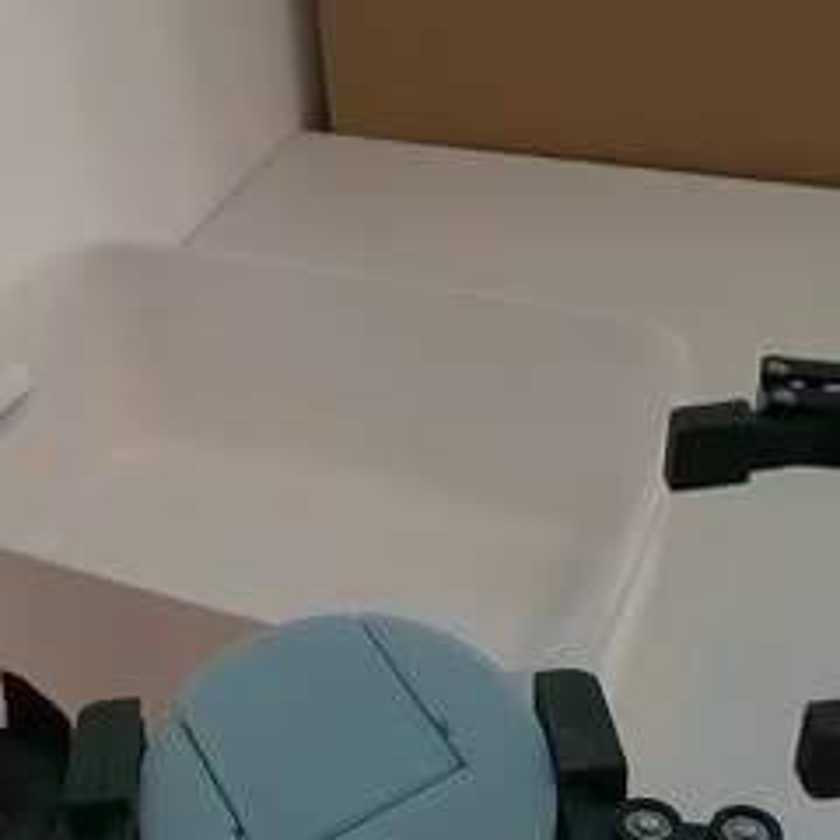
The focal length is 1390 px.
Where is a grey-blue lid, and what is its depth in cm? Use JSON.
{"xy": [344, 782], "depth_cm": 16.7}
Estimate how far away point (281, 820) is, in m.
0.164
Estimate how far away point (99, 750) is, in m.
0.173
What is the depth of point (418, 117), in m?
0.936
